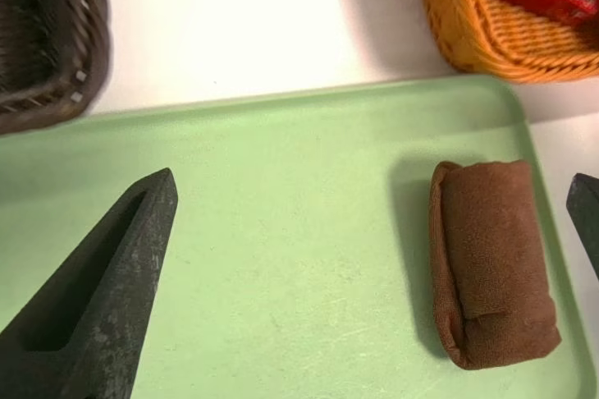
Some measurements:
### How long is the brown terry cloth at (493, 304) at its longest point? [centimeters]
12.4 cm

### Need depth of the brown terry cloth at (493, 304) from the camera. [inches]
12.6 in

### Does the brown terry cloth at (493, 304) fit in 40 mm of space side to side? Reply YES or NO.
NO

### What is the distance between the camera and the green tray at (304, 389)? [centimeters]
32.9 cm

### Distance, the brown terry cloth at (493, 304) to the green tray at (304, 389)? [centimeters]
12.8 cm

